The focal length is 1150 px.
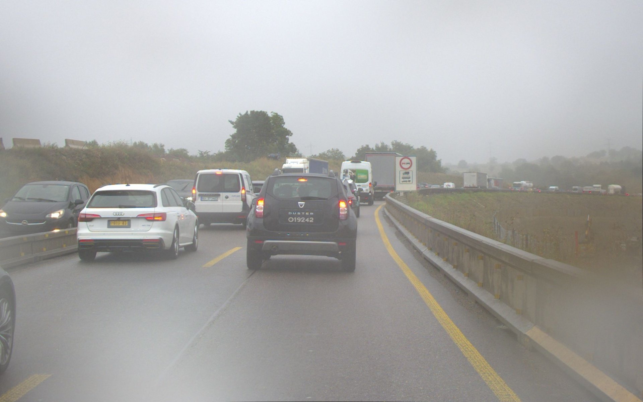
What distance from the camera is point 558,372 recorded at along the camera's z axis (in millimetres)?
9117

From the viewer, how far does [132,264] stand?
20.1 meters

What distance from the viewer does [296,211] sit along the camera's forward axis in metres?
18.1

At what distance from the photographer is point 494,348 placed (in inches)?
419

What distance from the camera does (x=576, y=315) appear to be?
897 cm

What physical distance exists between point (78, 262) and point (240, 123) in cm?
423

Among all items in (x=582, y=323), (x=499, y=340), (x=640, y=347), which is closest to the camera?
(x=640, y=347)

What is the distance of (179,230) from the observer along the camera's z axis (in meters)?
20.6

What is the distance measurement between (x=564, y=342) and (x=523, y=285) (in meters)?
2.07

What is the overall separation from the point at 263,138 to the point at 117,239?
376cm

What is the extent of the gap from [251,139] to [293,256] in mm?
1949

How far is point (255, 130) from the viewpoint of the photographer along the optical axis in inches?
712

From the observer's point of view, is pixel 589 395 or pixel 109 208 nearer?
pixel 589 395

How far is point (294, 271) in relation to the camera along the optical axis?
18130 mm

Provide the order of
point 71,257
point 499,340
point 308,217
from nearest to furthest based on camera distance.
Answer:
point 499,340 < point 308,217 < point 71,257

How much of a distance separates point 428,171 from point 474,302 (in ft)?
163

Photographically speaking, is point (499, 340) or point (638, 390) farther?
point (499, 340)

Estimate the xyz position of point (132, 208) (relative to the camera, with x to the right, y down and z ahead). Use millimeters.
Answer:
(-3302, 199, 20273)

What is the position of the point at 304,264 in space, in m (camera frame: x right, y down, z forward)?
(-0.24, 1.06, 18.06)

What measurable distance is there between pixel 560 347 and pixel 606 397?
64.4 inches

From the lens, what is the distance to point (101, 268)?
793 inches

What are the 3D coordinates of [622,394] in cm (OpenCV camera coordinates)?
(196, 127, 742)

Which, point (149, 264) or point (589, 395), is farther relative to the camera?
point (149, 264)
